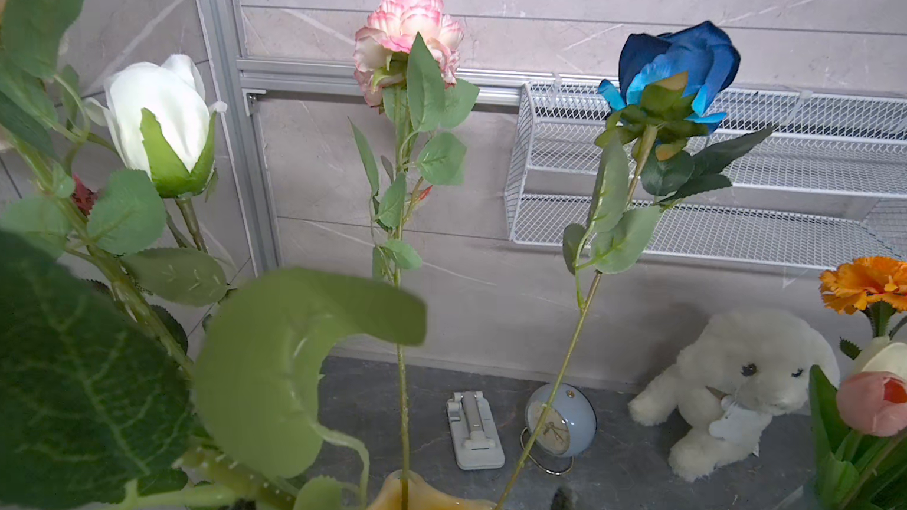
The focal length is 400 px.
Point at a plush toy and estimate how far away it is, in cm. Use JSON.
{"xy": [734, 381], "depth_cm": 46.0}
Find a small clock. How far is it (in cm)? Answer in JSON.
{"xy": [565, 437], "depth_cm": 50.5}
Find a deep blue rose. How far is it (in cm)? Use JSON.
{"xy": [699, 52], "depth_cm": 21.2}
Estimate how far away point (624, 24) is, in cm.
41.8
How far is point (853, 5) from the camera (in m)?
0.384
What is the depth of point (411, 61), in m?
0.252
